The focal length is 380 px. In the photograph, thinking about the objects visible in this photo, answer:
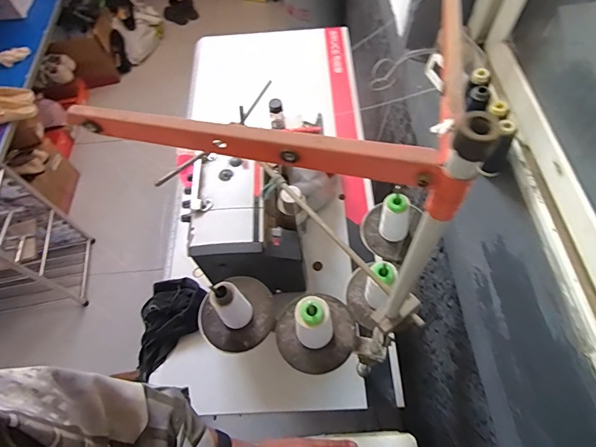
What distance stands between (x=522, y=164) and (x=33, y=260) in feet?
5.659

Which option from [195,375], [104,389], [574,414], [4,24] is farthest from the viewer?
[4,24]

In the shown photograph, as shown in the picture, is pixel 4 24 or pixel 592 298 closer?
pixel 592 298

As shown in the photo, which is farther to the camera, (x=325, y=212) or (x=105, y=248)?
(x=105, y=248)

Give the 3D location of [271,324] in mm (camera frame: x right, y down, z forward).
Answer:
(-44, 165, 630)

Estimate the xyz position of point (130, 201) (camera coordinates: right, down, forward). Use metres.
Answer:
(-1.087, -0.140, 2.487)

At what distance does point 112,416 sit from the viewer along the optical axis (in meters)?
0.387

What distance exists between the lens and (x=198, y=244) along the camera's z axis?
698mm

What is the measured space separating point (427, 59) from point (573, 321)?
1.981ft

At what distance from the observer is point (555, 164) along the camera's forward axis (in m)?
0.663

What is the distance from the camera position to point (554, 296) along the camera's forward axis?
616 millimetres

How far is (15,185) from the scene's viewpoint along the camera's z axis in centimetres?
150.0

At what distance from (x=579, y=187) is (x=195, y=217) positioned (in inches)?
26.23

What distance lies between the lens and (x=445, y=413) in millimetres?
925

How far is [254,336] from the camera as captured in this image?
24.55 inches

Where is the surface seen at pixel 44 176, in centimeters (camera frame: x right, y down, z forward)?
(-119.9, -22.2, 181.8)

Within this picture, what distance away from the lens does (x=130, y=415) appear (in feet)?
1.315

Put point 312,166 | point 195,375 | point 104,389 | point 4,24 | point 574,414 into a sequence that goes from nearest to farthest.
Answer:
point 312,166 → point 104,389 → point 574,414 → point 195,375 → point 4,24

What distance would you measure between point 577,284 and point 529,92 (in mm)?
375

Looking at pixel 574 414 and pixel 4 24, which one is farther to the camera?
pixel 4 24

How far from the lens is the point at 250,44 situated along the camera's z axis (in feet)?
4.326

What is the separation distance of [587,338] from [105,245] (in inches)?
98.03

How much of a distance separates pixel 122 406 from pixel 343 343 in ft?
1.070
